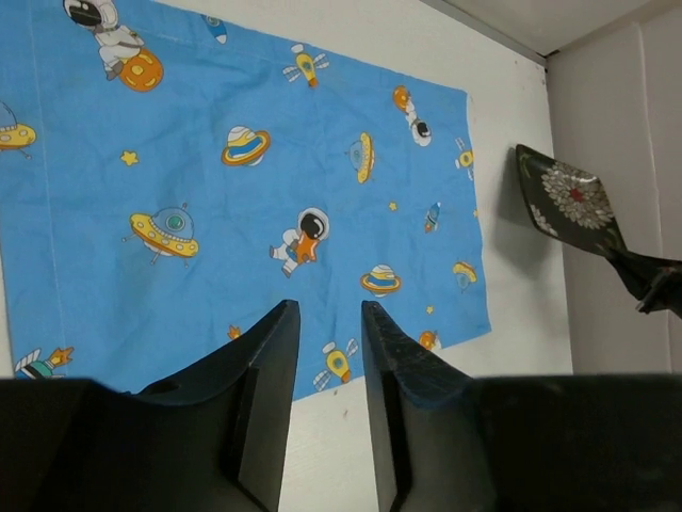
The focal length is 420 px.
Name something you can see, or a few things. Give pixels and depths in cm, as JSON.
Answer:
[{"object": "placemat", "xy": [246, 181], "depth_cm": 38.2}, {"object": "plate", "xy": [565, 196], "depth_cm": 68.7}]

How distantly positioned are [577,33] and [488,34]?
0.224 m

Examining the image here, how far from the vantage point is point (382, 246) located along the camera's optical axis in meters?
0.488

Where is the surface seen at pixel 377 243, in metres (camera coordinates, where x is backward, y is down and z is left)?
(-0.484, -0.021, -0.039)

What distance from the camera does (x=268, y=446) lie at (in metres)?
0.090

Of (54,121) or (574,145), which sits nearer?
(54,121)

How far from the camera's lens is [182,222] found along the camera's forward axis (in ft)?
1.123

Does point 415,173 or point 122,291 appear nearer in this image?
point 122,291

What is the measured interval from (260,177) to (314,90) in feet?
0.405

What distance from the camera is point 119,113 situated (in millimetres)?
318

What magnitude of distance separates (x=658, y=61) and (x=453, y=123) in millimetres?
440

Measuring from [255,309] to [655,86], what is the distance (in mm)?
800

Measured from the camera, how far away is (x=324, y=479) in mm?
418

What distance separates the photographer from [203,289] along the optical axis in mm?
351

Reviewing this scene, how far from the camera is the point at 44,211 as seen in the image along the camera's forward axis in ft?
0.935

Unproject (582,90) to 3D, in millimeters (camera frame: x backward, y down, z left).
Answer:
(-813, -339, -470)

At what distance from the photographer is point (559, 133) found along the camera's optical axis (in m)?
0.847
